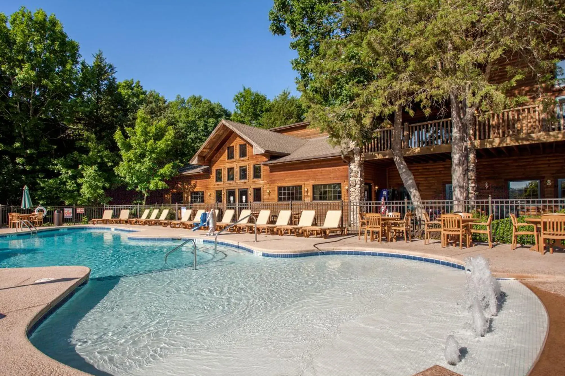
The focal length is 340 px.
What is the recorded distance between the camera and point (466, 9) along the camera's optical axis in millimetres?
10126

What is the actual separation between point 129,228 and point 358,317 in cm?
1687

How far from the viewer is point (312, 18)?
15607 millimetres

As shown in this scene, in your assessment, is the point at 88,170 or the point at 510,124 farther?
the point at 88,170

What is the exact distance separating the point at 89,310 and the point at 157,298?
1.04 metres

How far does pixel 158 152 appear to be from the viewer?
23.6 meters

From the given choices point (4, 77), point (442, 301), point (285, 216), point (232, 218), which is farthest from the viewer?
point (4, 77)

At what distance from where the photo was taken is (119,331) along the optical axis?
4.56 meters

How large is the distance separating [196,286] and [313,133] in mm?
18371

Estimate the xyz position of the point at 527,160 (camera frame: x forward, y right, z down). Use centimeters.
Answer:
(1382, 995, -110)

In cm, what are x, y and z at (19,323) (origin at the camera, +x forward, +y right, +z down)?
(383, -299, 154)

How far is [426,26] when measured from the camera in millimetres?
10932

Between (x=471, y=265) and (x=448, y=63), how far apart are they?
7.06 m

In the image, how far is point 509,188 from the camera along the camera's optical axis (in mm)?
14256

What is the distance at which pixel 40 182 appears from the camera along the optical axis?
21983mm

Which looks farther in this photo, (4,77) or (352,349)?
(4,77)

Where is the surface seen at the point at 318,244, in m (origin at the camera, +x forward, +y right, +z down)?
(10.86, 1.16, 1.83)

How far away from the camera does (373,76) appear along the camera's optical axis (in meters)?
13.9

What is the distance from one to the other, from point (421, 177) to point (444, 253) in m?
8.54

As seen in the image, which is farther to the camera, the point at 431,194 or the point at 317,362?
the point at 431,194

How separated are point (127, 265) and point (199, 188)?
1593cm

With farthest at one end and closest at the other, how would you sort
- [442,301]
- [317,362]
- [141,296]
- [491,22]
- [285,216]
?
[285,216]
[491,22]
[141,296]
[442,301]
[317,362]

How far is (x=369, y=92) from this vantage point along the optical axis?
39.3 feet
